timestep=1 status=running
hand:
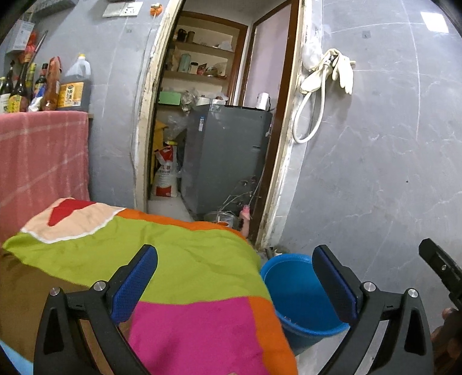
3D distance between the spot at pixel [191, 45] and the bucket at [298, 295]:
226 cm
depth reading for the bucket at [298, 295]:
48 cm
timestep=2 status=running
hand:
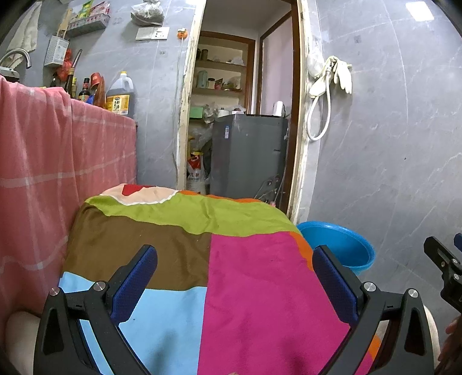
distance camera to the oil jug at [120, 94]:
63 cm
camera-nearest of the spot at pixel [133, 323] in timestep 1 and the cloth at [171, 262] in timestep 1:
the spot at pixel [133, 323] in timestep 1
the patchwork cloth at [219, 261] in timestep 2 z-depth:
26 cm
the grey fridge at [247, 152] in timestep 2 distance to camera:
135 cm
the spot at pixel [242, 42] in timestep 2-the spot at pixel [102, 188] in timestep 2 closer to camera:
the spot at pixel [102, 188] in timestep 2
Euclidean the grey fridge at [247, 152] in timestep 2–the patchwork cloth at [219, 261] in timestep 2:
116 cm
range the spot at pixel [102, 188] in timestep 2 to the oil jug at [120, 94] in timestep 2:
51 cm
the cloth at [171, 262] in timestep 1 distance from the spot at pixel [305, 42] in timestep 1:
114 cm
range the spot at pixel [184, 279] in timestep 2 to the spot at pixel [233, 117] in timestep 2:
120 cm
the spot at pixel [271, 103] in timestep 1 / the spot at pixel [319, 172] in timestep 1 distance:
70 cm
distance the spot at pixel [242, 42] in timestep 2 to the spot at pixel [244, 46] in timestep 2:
8 cm
